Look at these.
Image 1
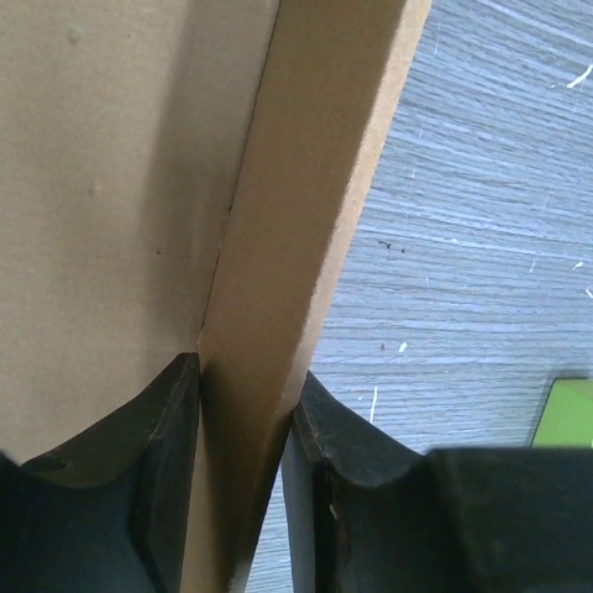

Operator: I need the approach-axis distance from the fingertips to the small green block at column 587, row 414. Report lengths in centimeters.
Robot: 2.3 centimetres
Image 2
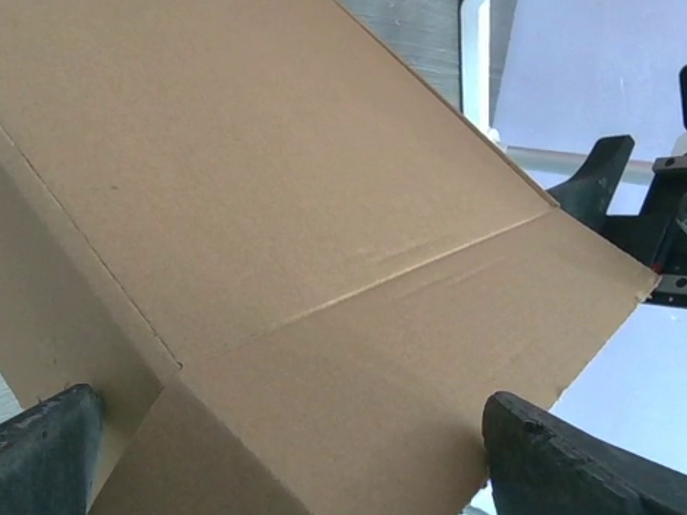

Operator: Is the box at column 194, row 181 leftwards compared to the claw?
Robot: yes
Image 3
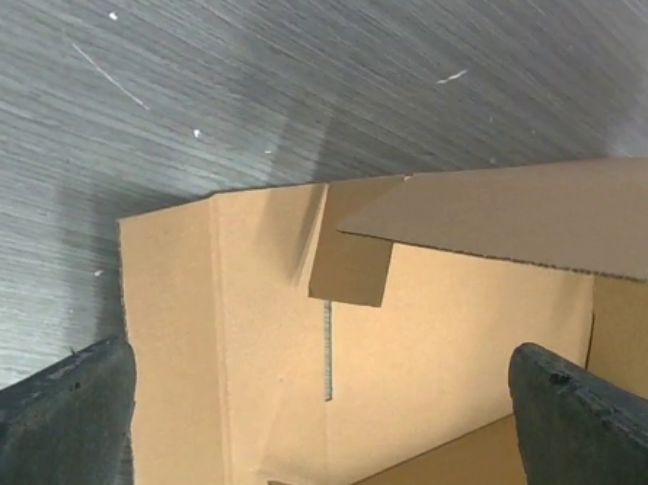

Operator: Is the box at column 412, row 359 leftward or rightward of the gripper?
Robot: right
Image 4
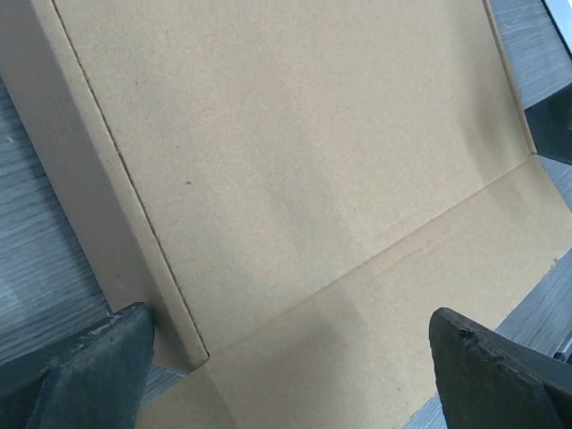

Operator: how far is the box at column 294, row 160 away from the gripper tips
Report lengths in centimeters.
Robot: 5.8 centimetres
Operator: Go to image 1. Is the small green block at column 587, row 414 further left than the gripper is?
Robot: no
